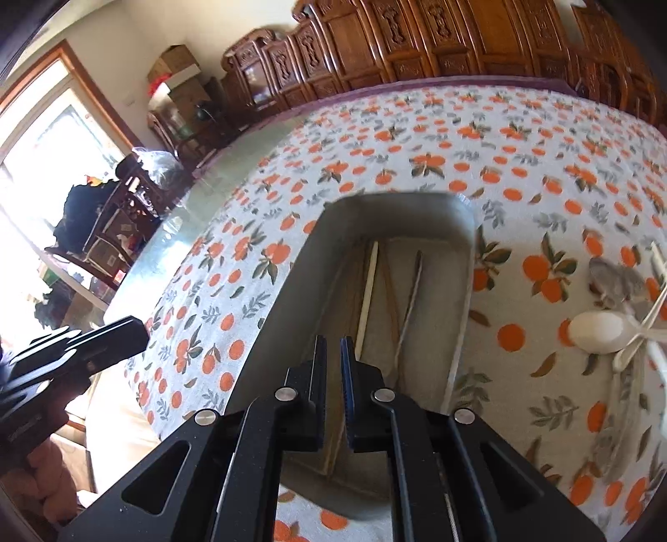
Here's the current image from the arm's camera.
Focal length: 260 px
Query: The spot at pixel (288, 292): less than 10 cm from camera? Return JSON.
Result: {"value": false}
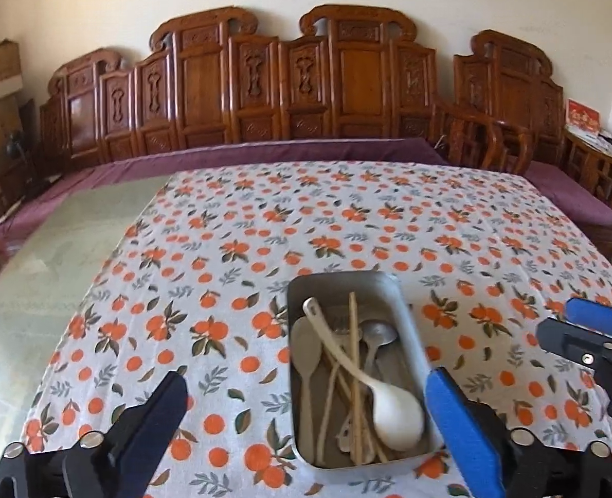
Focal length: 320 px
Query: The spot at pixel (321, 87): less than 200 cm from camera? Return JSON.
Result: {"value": true}
